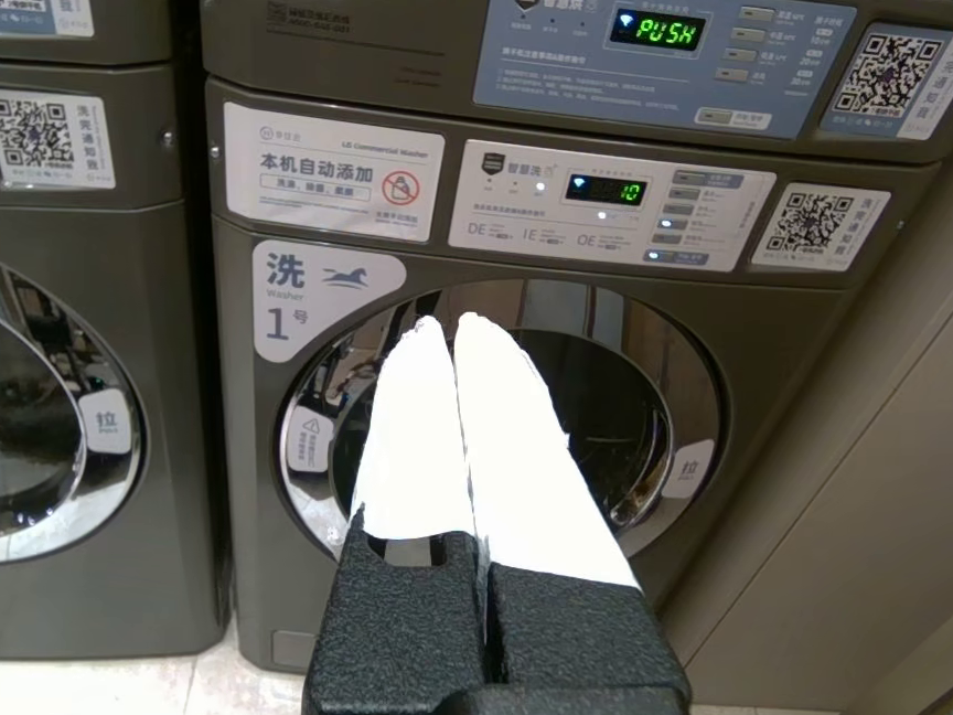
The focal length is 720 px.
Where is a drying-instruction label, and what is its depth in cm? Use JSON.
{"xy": [323, 173], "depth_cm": 63.3}
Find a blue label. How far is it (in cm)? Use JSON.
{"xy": [582, 61], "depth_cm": 56.1}
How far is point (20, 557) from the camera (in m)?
0.988
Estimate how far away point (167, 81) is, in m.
0.627
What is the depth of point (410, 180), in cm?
63.3
